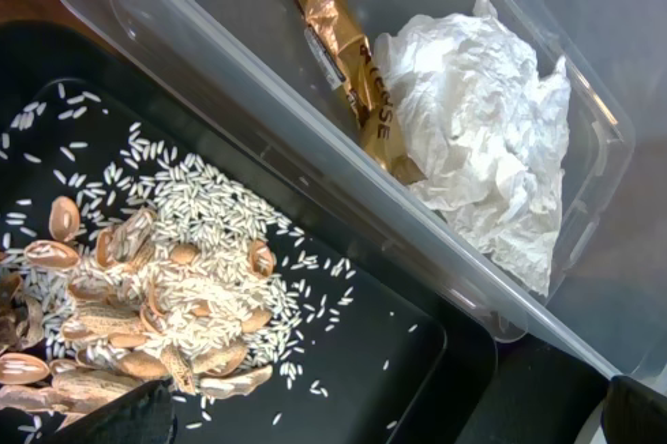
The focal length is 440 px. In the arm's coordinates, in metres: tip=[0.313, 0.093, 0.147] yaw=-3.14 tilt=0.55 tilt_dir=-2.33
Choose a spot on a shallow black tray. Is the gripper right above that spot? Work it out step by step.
Shallow black tray: at (366, 356)
Going straight down, the gripper lands at: (276, 290)
Error right in the picture ≈ 0.053 m
Error up in the picture ≈ -0.043 m
Picture right, in the arm's axes = (cos(yaw), sin(yaw)) = (cos(-3.14), sin(-3.14)) = (-1.000, -0.002)
Picture up, in the arm's axes = (-sin(yaw), cos(yaw)) = (0.002, -1.000)
Move = error right × picture right + error up × picture up = 0.053 × (-1.000, -0.002) + (-0.043) × (0.002, -1.000) = (-0.053, 0.043) m
Target = tip + move = (0.313, 0.093) + (-0.053, 0.043) = (0.260, 0.136) m
Distance to move = √((-0.053)² + 0.043²) = 0.068 m
Lined up (within 0.02 m)? 0.068 ≥ 0.02, so no
